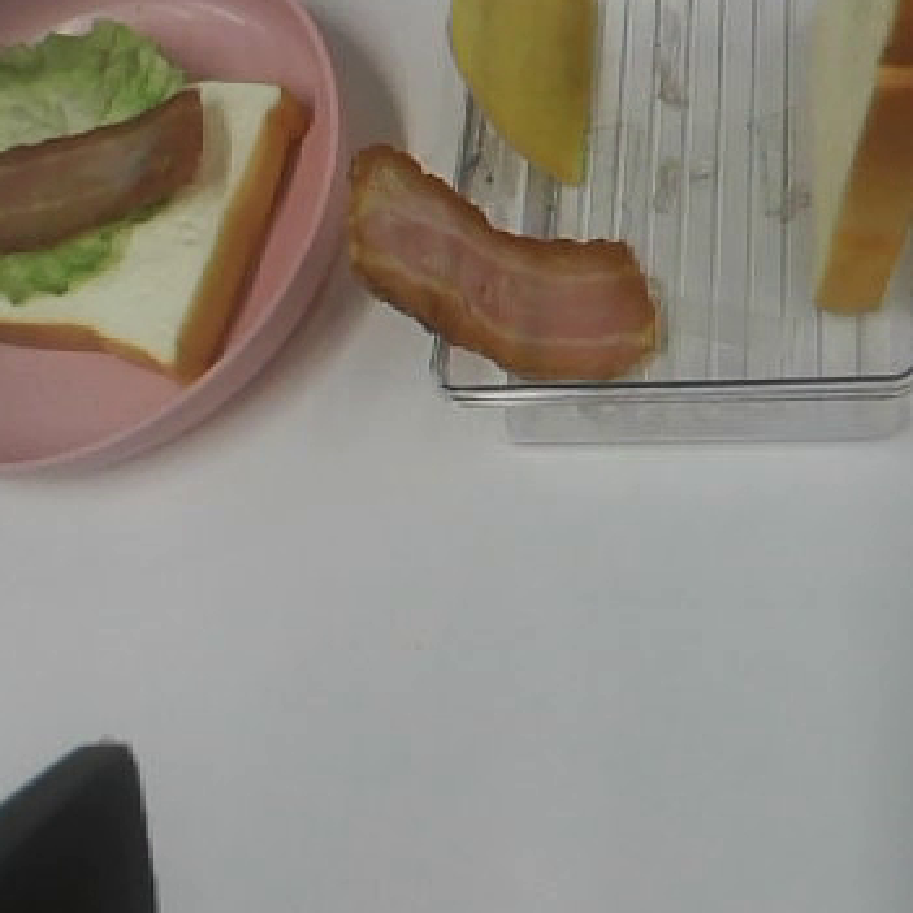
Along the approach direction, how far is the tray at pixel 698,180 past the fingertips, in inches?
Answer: About 12.9 inches, forward only.
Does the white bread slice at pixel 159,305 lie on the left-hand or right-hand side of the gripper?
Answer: Hmm, left.
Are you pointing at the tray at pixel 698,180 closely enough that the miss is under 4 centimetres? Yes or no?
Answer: no
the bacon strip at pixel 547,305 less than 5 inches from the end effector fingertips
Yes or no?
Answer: no
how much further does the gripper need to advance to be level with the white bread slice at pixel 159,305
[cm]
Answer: 31.4 centimetres along the approach axis.
